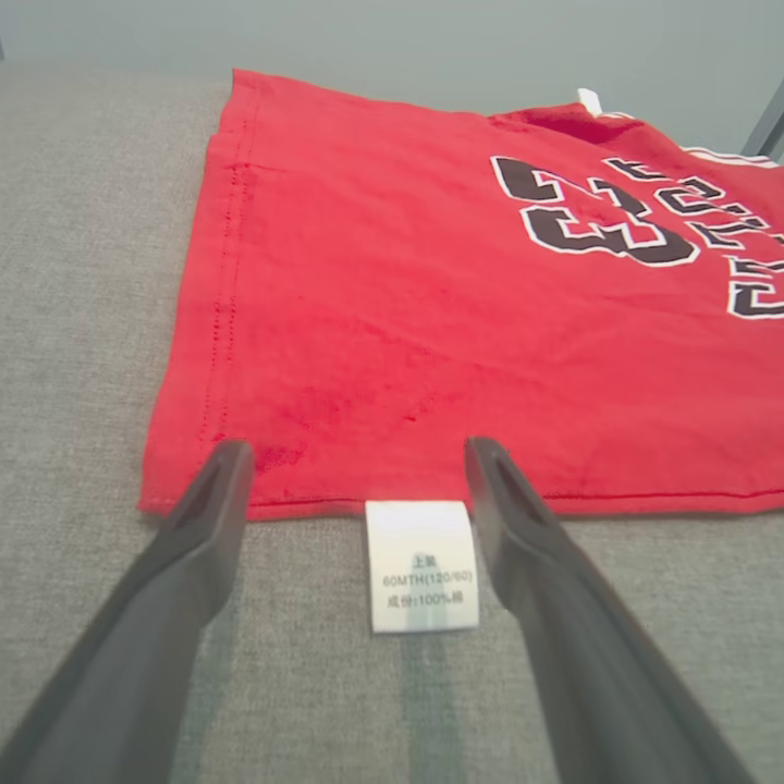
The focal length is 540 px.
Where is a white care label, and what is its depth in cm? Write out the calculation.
Pixel: (424, 575)
Endpoints: (420, 502), (426, 630)
Size in the image = √((426 − 420)² + (630 − 502)²) = 128 px
Actual size ≈ 3.0 cm
Depth = focal length × actual size / size in the image = 540 × 3.0 / 128 = 12.7 cm
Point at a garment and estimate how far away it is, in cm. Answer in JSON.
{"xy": [568, 286], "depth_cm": 21.4}
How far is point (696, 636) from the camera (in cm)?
13.6
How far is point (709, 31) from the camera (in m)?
0.624
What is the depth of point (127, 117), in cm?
28.6
